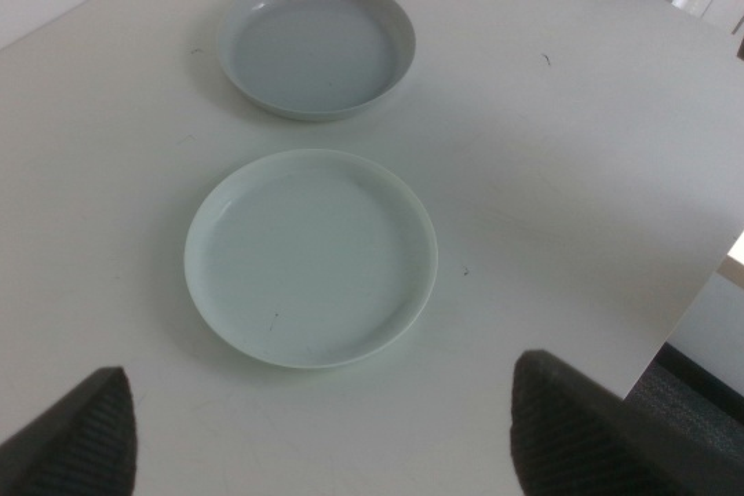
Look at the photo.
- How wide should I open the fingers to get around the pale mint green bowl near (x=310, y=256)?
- about 19.3cm
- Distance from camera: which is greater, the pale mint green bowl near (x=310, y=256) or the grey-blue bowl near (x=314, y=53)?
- the grey-blue bowl
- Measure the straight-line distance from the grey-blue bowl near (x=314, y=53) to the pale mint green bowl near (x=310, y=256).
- about 24.9cm
